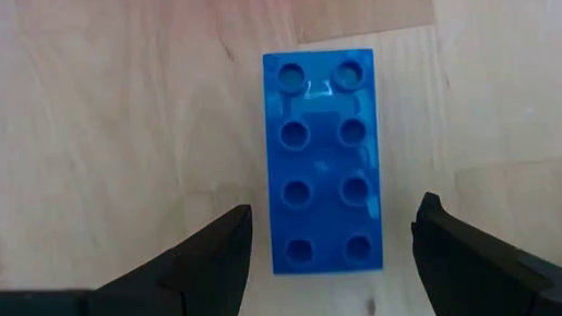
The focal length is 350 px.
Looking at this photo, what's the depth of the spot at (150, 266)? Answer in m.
Along the camera's viewing axis, the spot at (150, 266) is 0.067 m out.

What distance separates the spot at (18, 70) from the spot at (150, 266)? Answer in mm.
The spot at (18, 70) and the spot at (150, 266) are 104 mm apart.

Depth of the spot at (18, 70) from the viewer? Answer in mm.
The camera is separated from the spot at (18, 70) by 126 mm.

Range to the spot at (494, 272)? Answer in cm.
The depth of the spot at (494, 272) is 6.4 cm.

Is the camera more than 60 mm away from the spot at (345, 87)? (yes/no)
yes

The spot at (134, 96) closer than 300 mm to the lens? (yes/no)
yes

